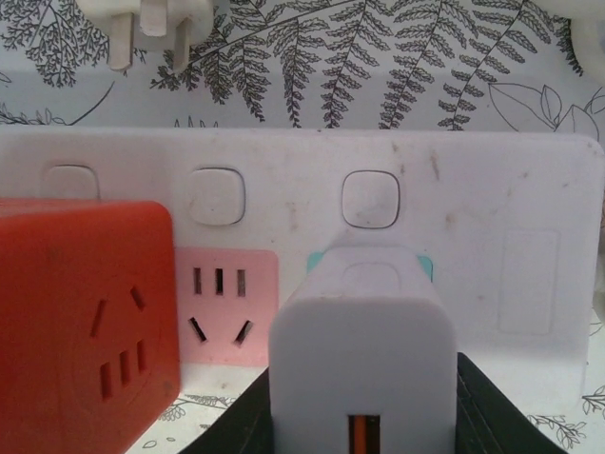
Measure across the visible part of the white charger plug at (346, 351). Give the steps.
Actual size ≈ 2.8 cm
Endpoints: (269, 351), (456, 351)
Size in the image = 456 - 269 = 187 px
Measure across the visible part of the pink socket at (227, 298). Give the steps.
Actual size ≈ 3.3 cm
Endpoints: (227, 249), (227, 365)
Size in the image = 365 - 249 = 116 px
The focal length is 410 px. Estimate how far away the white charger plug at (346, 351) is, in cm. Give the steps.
Depth = focal length × actual size / size in the image = 410 × 2.8 / 187 = 6.1 cm
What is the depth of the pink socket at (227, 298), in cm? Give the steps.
Depth = focal length × actual size / size in the image = 410 × 3.3 / 116 = 11.7 cm
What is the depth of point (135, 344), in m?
0.096
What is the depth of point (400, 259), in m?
0.093
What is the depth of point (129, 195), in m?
0.112
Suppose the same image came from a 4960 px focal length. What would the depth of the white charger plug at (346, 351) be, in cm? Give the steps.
Depth = focal length × actual size / size in the image = 4960 × 2.8 / 187 = 74.3 cm
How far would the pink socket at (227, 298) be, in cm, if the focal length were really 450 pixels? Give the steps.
Depth = focal length × actual size / size in the image = 450 × 3.3 / 116 = 12.8 cm
